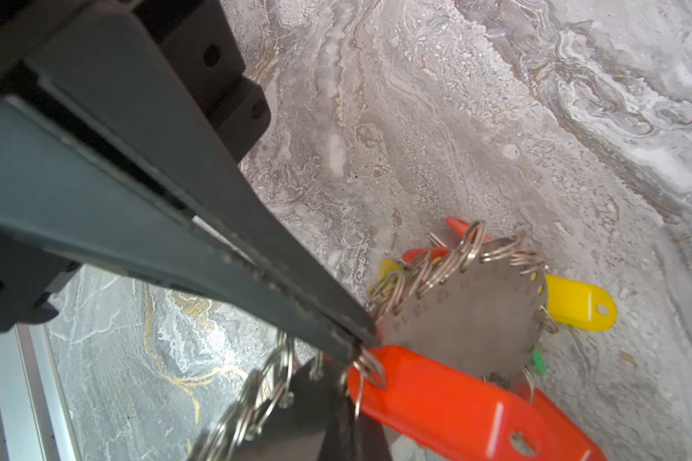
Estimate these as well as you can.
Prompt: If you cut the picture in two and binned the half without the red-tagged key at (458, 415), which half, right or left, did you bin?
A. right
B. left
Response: B

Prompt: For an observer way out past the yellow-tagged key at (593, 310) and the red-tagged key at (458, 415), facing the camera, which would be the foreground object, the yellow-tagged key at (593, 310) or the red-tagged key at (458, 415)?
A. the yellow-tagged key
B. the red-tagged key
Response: A

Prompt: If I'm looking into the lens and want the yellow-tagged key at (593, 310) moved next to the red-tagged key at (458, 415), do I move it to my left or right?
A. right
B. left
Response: A

